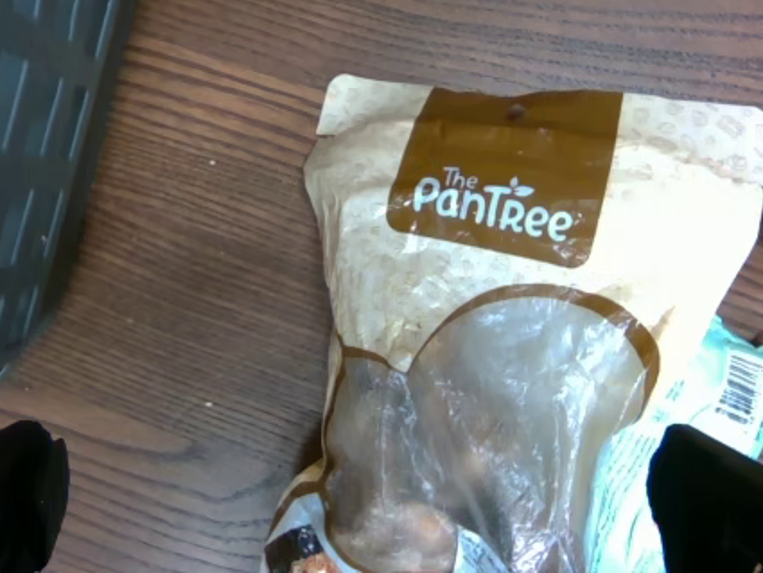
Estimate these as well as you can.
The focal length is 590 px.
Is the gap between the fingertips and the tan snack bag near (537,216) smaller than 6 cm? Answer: No.
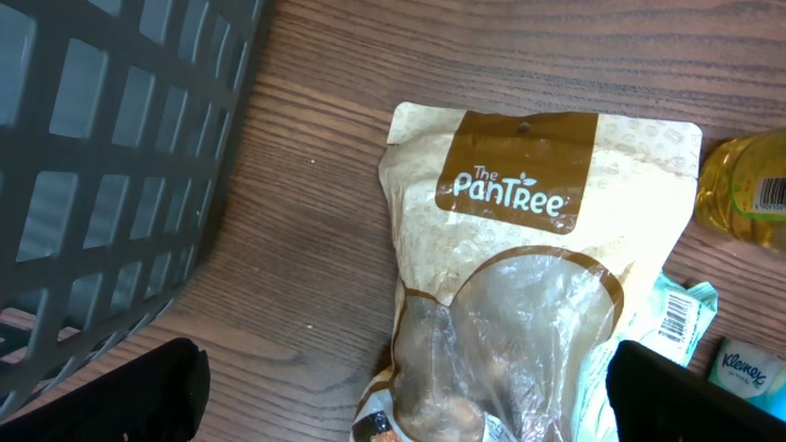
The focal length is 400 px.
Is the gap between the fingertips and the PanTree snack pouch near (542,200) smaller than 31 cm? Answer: Yes.
